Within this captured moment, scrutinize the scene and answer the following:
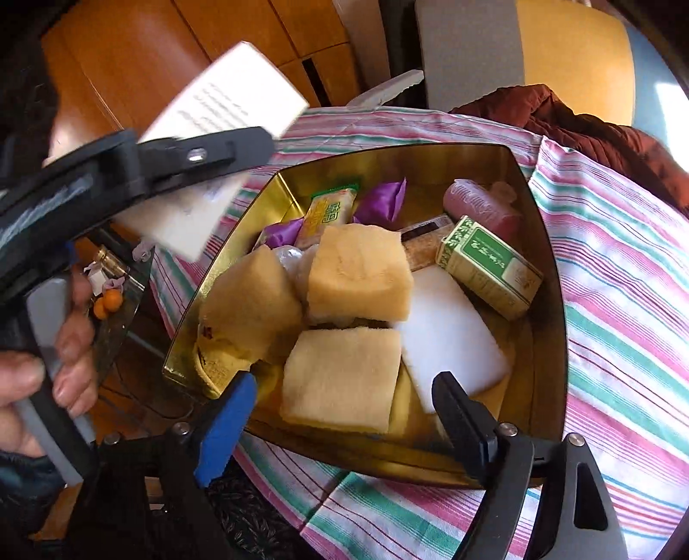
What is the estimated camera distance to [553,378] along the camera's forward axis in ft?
0.334

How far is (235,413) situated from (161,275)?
40.9 cm

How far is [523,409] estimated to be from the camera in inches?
5.10

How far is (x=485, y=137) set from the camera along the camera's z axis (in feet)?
0.919

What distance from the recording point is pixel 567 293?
151 millimetres

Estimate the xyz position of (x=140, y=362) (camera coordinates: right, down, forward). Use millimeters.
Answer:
(-778, 229, 782)

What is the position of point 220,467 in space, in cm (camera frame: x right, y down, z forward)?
(-4.1, 5.6, 7.0)

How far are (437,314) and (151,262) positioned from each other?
0.533 metres

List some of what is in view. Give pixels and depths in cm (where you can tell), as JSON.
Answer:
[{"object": "pink roll", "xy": [478, 203], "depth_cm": 18.1}, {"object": "gold tin", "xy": [547, 302], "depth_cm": 12.5}, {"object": "glass side table", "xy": [116, 333]}, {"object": "carton", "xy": [215, 129]}, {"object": "green box", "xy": [491, 267], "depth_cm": 14.4}, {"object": "brown garment", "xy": [581, 125]}]

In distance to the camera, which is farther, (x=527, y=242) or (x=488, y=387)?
(x=527, y=242)

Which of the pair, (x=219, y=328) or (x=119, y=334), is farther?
(x=119, y=334)

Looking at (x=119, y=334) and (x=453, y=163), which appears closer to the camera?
(x=453, y=163)

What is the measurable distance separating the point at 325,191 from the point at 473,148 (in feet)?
0.570

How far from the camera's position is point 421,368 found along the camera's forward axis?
0.142m

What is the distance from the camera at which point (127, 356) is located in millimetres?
727

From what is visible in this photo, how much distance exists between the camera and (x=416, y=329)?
0.157 m

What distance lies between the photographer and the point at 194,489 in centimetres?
4.7

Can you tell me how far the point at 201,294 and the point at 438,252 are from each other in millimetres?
202
